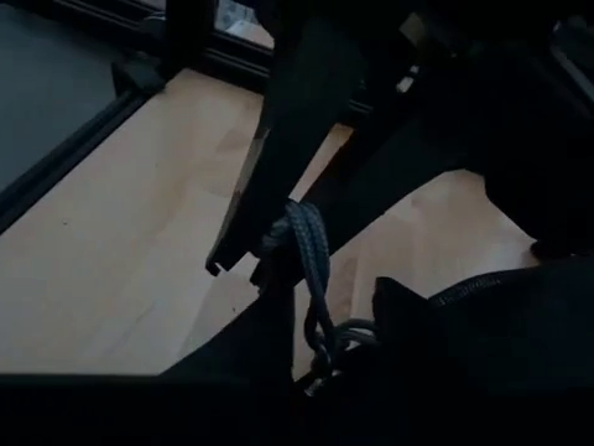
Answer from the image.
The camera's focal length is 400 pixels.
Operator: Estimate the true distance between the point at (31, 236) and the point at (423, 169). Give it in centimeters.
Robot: 22.1cm
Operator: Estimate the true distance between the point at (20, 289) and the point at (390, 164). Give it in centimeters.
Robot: 20.0cm
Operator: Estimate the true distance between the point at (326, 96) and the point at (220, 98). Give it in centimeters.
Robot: 31.7cm
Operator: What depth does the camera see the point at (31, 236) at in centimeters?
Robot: 22.5cm
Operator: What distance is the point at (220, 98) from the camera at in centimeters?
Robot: 38.5cm
